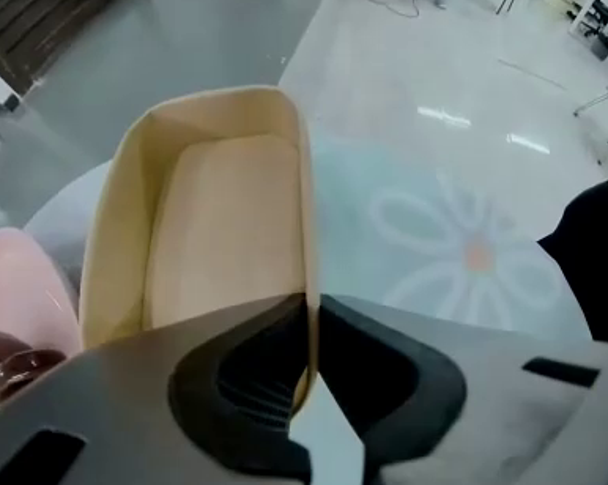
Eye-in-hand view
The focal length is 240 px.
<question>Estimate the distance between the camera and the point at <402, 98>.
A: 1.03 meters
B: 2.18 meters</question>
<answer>A: 1.03 meters</answer>
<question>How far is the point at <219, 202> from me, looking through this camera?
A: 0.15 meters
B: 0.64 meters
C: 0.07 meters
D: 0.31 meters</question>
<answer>A: 0.15 meters</answer>
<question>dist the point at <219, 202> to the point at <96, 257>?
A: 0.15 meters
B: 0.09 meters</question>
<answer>B: 0.09 meters</answer>
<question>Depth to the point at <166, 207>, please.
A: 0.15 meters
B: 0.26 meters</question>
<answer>A: 0.15 meters</answer>
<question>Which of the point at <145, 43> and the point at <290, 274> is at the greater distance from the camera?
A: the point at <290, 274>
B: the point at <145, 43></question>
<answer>B: the point at <145, 43></answer>
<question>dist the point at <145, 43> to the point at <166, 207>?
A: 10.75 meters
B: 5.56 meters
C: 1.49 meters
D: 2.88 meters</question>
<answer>C: 1.49 meters</answer>
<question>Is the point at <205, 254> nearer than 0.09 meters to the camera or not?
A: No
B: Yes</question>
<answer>A: No</answer>
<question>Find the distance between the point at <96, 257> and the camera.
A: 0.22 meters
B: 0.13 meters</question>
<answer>B: 0.13 meters</answer>
